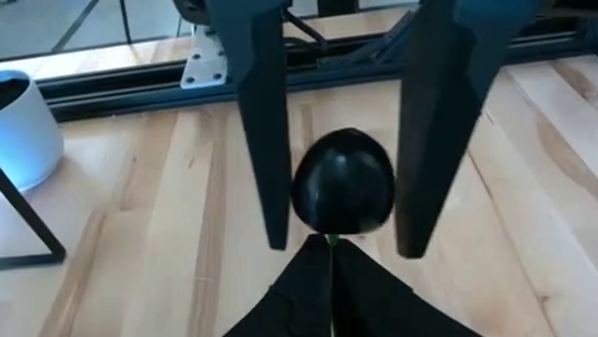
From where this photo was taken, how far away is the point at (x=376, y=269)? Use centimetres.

8.5 centimetres

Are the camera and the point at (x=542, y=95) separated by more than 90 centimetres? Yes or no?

no

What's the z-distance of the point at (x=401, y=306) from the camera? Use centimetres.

6.8 centimetres

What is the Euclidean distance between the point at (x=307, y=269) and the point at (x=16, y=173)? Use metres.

0.377 metres

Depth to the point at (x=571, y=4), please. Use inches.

5.1 inches

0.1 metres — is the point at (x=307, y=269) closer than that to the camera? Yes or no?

yes

